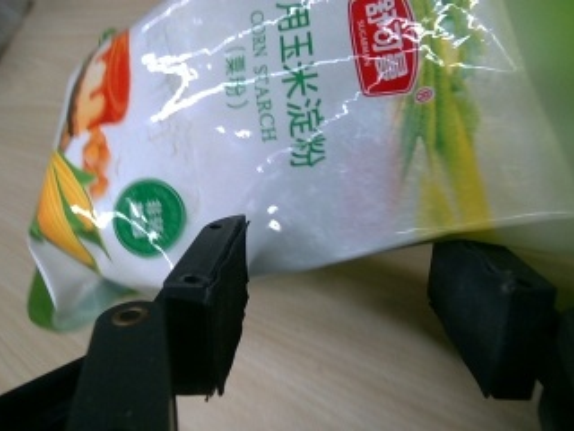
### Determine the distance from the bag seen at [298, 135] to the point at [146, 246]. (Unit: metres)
0.063 metres

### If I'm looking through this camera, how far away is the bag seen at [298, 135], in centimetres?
10.7 centimetres

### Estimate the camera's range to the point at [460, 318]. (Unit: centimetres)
8.0 centimetres

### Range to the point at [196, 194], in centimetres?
12.3 centimetres

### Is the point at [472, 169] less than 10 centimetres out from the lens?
Yes

